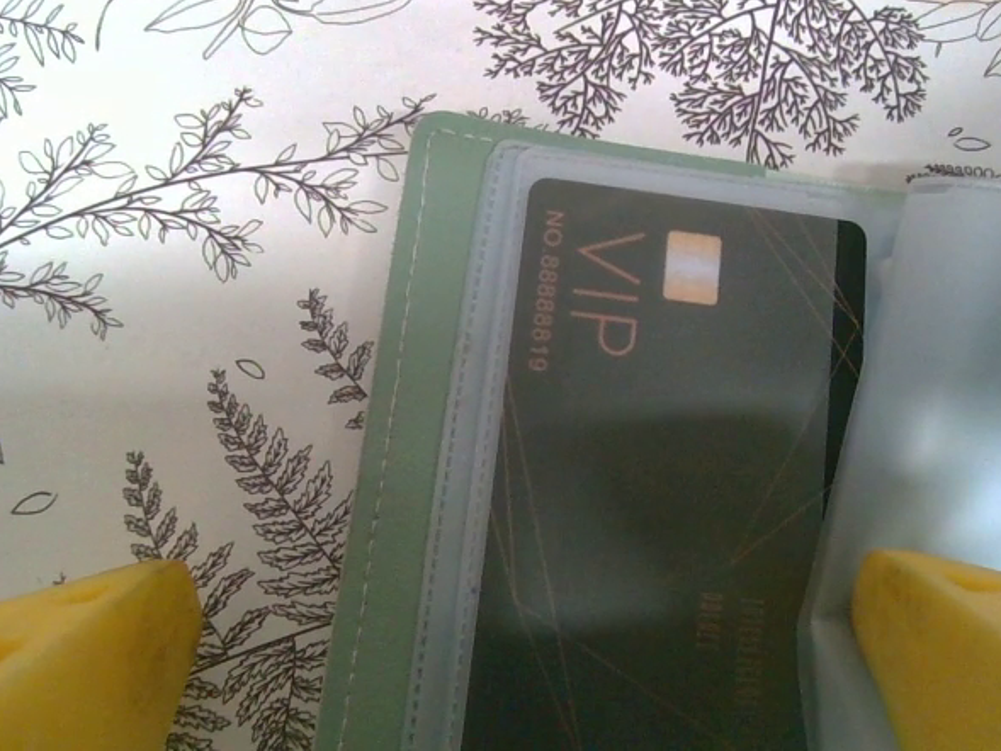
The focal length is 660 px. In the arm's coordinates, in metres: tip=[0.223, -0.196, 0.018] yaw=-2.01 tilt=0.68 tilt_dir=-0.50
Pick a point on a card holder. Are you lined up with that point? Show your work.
Card holder: pixel (388, 446)
Going straight down, the gripper lands at: (524, 586)
Offset right in the image ≈ -0.019 m
Offset up in the image ≈ 0.020 m
Image right, in the arm's axes = (cos(yaw), sin(yaw)) = (cos(-2.01), sin(-2.01)) = (-0.425, -0.905)
Image up, in the arm's axes = (-sin(yaw), cos(yaw)) = (0.905, -0.425)
Move = offset right · image right + offset up · image up = -0.019 · (-0.425, -0.905) + 0.020 · (0.905, -0.425) = (0.026, 0.009) m
Goal = tip + move = (0.223, -0.196) + (0.026, 0.009) = (0.249, -0.187) m
Length of the move = √(0.026² + 0.009²) = 0.028 m
Lined up (within 0.02 m)? 0.028 ≥ 0.02, so no
